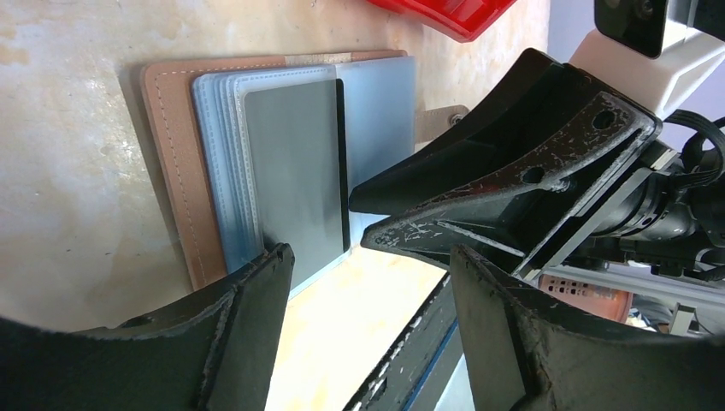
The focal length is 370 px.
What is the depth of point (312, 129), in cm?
15.7
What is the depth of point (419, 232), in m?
0.173
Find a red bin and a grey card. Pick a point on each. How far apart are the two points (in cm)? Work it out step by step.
Red bin: at (459, 17), depth ≈ 21.1 cm
Grey card: at (295, 133), depth ≈ 14.9 cm
Offset in the image plane ≈ 11.3 cm
Depth offset = 21.1 - 14.9 = 6.2 cm
Distance = √(offset in the image plane² + depth offset²) = √(11.3² + 6.2²) = 12.9 cm
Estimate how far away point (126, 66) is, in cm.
10.5
